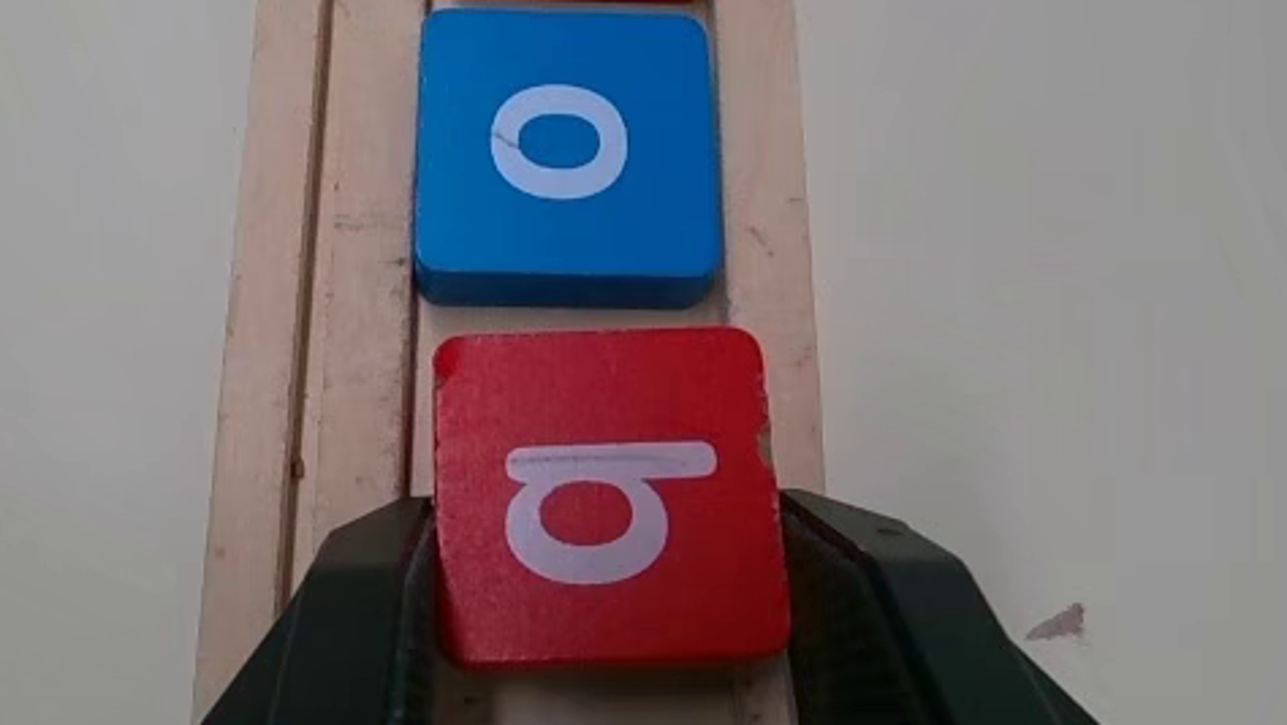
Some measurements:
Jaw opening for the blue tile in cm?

Around 3.0 cm.

